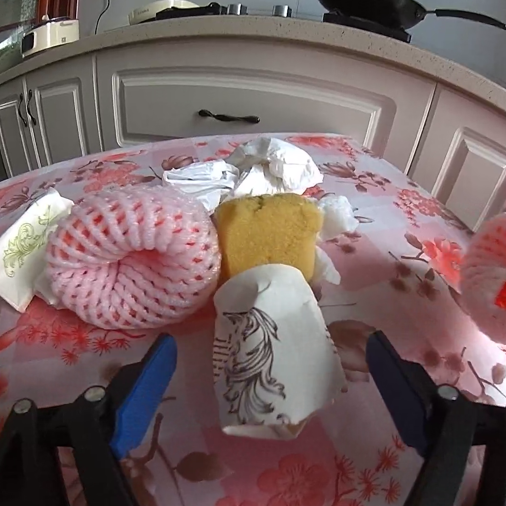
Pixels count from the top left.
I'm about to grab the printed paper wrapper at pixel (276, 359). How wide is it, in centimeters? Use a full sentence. To grasp the printed paper wrapper at pixel (276, 359), the gripper must open about 4.8 centimeters.
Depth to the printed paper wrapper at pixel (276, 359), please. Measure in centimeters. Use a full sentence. From where the picture was taken, the printed paper wrapper at pixel (276, 359) is about 9.4 centimeters away.
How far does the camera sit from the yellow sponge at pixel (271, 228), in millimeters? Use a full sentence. The camera is separated from the yellow sponge at pixel (271, 228) by 135 millimeters.
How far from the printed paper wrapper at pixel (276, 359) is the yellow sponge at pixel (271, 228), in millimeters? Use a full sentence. In the real scene, the yellow sponge at pixel (271, 228) and the printed paper wrapper at pixel (276, 359) are separated by 64 millimeters, point to point.
